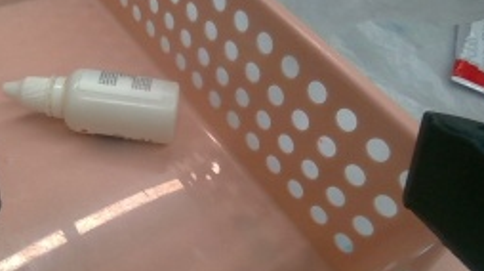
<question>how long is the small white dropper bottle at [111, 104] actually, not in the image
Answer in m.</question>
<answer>0.083 m.</answer>
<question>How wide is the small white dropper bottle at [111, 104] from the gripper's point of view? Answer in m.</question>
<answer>0.029 m.</answer>
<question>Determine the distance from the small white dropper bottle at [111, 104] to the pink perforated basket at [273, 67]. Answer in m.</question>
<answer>0.073 m.</answer>
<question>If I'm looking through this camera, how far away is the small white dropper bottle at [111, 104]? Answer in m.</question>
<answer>0.189 m.</answer>
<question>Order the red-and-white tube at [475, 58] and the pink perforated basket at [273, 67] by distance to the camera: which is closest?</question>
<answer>The pink perforated basket.</answer>
